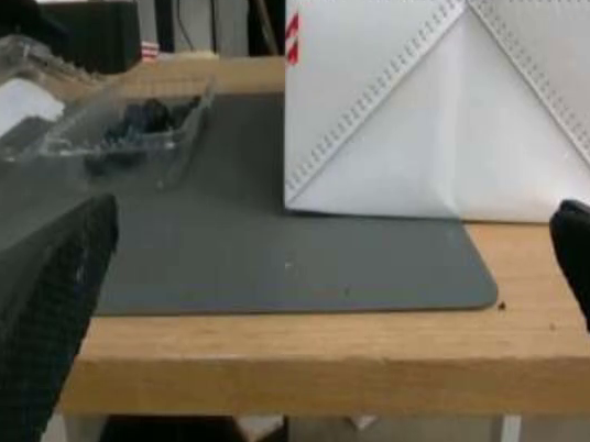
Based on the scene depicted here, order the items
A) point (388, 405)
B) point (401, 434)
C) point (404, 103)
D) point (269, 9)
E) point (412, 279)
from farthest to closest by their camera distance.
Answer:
point (269, 9) → point (401, 434) → point (404, 103) → point (412, 279) → point (388, 405)

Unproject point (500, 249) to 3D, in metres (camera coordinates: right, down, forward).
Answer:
(0.103, 0.011, 0.273)

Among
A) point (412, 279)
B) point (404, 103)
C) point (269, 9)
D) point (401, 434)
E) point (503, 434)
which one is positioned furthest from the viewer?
point (269, 9)

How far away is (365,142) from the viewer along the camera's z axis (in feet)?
0.98

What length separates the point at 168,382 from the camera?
8.34 inches

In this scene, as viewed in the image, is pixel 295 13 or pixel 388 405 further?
pixel 295 13

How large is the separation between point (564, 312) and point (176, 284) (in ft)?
0.56

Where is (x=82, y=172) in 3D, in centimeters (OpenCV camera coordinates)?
(-15.4, -2.6, 38.1)

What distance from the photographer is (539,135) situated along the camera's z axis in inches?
11.31

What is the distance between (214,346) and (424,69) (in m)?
0.16

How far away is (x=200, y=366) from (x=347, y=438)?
118.2cm

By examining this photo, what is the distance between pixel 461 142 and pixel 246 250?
0.414 ft

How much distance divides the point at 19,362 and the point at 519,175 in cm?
27.0

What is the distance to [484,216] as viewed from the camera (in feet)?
0.99

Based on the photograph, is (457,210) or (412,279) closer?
(412,279)

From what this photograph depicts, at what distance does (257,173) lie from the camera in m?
0.38

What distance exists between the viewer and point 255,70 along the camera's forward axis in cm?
72.5

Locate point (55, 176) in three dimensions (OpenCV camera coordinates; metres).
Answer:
(-0.175, -0.024, 0.384)

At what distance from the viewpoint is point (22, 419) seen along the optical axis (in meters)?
0.08

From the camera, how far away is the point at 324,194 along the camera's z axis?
0.31m

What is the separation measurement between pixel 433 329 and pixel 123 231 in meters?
0.18

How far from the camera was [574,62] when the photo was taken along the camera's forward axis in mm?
275

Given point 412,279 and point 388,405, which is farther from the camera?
point 412,279
